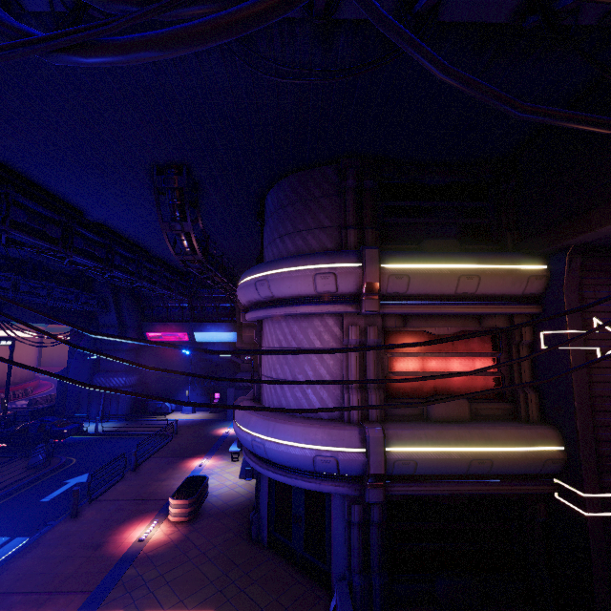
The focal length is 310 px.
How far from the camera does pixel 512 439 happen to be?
773 centimetres

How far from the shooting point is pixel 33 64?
645 cm

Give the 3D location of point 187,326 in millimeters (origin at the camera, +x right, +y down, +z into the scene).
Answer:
(-11765, 2143, 30484)

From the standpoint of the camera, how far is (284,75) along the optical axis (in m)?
6.71

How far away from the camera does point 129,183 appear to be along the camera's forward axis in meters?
11.3

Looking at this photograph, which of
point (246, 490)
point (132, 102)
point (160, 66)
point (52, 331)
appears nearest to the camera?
point (160, 66)

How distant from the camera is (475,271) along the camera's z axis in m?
8.16

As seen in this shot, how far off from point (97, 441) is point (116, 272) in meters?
15.1

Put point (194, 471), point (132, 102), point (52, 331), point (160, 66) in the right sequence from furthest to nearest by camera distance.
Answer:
point (52, 331) > point (194, 471) > point (132, 102) > point (160, 66)

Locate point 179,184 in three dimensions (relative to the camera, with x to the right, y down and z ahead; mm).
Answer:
(-4176, -3987, 10086)

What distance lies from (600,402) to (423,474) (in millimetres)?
4782

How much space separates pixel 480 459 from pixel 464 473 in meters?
0.56

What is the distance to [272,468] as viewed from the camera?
28.9 feet

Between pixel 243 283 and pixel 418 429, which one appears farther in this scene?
pixel 243 283

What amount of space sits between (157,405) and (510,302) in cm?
2985

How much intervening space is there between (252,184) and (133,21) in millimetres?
9035

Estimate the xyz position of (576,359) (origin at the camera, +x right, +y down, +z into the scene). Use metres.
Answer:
(6.69, 1.33, 7.55)

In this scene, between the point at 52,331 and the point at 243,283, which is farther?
the point at 52,331

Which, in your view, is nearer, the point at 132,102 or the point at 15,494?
the point at 132,102

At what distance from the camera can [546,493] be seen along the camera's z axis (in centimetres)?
791

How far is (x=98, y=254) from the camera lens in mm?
12719

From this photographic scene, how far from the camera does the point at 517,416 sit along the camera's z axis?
8.64 m

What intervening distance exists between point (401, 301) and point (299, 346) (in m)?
3.27
